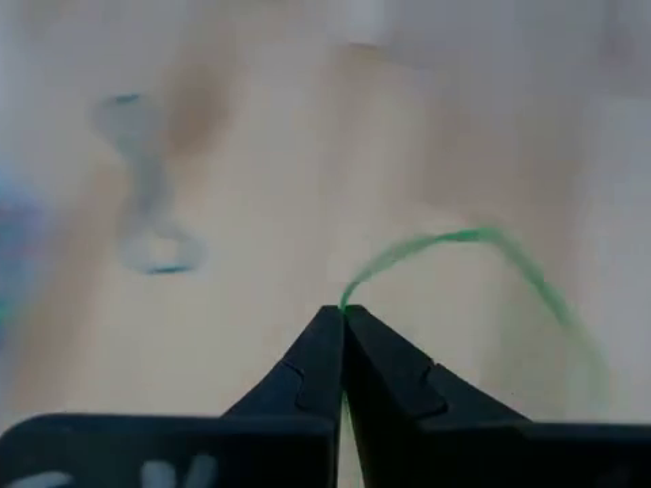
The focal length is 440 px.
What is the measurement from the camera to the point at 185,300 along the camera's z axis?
263 millimetres

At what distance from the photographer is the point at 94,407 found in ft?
0.809

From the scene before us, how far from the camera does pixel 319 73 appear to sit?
30.4cm

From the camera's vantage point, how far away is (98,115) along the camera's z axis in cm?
30.4

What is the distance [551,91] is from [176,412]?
30.4 cm

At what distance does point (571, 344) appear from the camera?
24.7 centimetres

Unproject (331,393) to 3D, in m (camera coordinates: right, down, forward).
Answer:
(0.001, 0.022, 0.064)

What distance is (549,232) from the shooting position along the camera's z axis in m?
0.265

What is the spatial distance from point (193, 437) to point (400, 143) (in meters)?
0.271

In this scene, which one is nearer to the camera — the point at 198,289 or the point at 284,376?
the point at 284,376

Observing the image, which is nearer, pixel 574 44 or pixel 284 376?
pixel 284 376

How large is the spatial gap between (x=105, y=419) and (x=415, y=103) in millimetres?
291

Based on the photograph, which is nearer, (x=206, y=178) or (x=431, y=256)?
(x=431, y=256)

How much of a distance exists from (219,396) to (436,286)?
0.140 metres

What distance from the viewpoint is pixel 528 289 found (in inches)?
10.10

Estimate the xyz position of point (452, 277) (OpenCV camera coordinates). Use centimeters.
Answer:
(7.2, 1.9, 26.0)

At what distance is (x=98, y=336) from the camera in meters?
0.259
